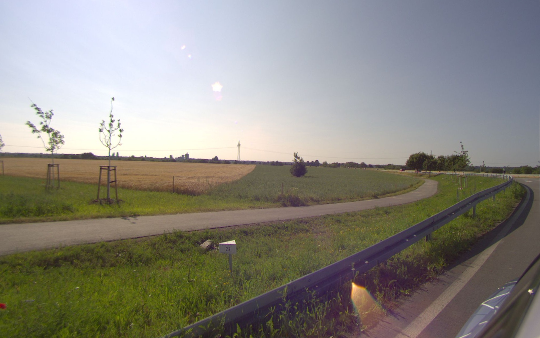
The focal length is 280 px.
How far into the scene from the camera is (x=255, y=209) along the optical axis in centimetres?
1380

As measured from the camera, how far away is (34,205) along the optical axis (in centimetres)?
973

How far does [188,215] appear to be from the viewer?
10.6 m

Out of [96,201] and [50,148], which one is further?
[50,148]

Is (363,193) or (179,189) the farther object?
(363,193)

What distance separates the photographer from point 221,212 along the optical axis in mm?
12150

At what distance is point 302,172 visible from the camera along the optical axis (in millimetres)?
75322

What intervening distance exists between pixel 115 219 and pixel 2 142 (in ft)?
99.2

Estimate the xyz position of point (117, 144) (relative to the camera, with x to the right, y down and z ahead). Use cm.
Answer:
(-757, -101, 1417)

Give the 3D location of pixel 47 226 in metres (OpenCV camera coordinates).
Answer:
(-6.16, 1.66, 7.87)

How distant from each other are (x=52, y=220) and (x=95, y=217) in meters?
1.18

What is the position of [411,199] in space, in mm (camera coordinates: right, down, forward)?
(12789, 2863, 24614)

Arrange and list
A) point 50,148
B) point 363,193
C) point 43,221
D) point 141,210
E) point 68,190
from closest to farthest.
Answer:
1. point 43,221
2. point 141,210
3. point 68,190
4. point 50,148
5. point 363,193

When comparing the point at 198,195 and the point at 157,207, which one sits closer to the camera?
the point at 157,207

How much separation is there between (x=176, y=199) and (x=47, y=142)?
11.3 m

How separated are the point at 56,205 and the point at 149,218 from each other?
3599mm

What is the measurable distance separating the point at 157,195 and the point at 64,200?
5398 mm

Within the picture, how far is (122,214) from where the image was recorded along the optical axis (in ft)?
33.1

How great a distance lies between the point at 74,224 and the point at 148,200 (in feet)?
21.8

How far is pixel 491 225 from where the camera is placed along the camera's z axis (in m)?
7.24

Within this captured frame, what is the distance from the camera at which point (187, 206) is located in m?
13.2

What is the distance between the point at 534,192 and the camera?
15.5 metres

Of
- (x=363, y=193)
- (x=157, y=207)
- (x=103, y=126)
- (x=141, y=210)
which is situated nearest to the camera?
(x=141, y=210)
